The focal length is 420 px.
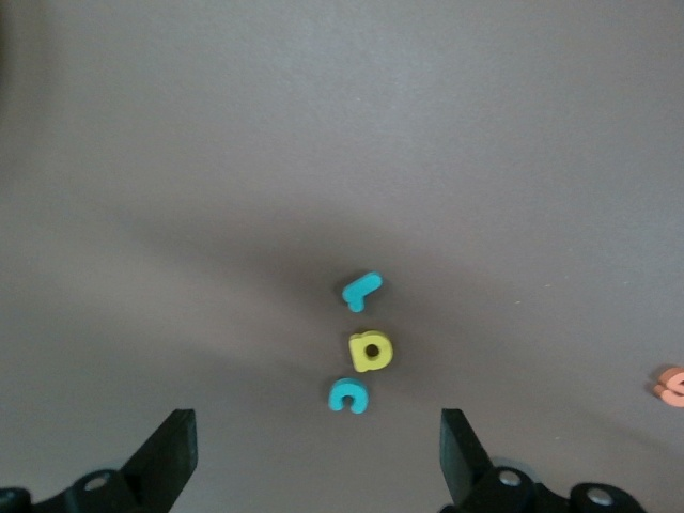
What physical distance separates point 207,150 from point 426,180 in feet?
0.424

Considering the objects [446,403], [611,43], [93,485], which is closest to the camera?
[93,485]

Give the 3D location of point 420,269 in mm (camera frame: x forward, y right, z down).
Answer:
(256, 47, 5)

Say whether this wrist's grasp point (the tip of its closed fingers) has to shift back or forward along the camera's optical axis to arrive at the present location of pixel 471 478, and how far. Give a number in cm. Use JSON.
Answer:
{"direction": "back", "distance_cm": 5.1}

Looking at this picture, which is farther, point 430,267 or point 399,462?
point 399,462

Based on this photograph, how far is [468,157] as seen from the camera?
9.50 inches

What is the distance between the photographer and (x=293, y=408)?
279 millimetres

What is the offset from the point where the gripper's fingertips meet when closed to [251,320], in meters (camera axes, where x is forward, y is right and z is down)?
(0.100, -0.049, -0.025)

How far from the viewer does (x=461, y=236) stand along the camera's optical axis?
25.2 cm

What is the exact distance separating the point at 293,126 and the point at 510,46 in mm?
129

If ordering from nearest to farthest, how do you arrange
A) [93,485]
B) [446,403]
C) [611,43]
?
[93,485] → [611,43] → [446,403]

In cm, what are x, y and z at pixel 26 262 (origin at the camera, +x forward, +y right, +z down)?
(25.5, -19.8, 0.1)

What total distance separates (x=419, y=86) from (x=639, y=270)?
178 millimetres

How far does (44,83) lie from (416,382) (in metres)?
0.285

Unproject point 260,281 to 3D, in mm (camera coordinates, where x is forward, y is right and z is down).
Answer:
(258, -53, 13)

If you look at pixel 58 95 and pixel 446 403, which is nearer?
pixel 58 95

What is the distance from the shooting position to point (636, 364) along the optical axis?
0.271 meters

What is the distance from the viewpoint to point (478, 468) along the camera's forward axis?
4.46 inches

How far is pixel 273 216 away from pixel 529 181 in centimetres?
15.4

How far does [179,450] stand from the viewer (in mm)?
135

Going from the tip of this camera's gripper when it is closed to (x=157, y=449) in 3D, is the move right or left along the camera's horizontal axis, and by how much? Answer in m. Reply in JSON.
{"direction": "left", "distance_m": 0.045}

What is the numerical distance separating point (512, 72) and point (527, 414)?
0.218 metres

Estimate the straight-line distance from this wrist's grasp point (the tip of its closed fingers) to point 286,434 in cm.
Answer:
13.5

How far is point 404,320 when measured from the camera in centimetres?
26.4

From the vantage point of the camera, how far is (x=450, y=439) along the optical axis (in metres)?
0.132

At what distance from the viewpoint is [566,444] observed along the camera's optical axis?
0.934 ft

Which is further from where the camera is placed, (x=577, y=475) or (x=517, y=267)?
(x=577, y=475)
